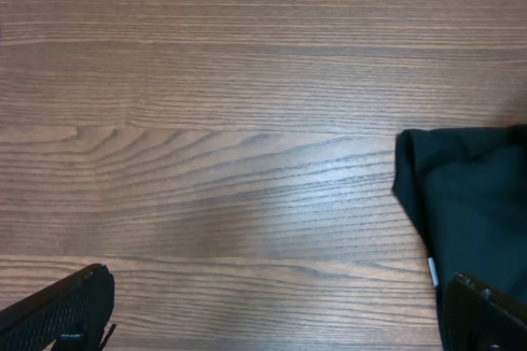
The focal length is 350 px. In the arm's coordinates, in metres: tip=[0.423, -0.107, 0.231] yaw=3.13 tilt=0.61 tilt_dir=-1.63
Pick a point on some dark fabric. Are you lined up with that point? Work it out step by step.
Dark fabric: at (507, 232)
Where the gripper would land, going straight down: (270, 235)
Gap right in the image ≈ 0.213 m
Gap up in the image ≈ 0.005 m
Image right, in the arm's axes = (cos(yaw), sin(yaw)) = (cos(3.13), sin(3.13)) = (-1.000, 0.012)
Image up, in the arm's axes = (-sin(yaw), cos(yaw)) = (-0.012, -1.000)
Move = gap right × image right + gap up × image up = 0.213 × (-1.000, 0.012) + 0.005 × (-0.012, -1.000) = (-0.213, -0.002) m
New position = tip + move = (0.423, -0.107) + (-0.213, -0.002) = (0.210, -0.109) m
Distance to move = √((-0.213)² + (-0.002)²) = 0.213 m
Lined up (within 0.02 m)? 0.213 ≥ 0.02, so no
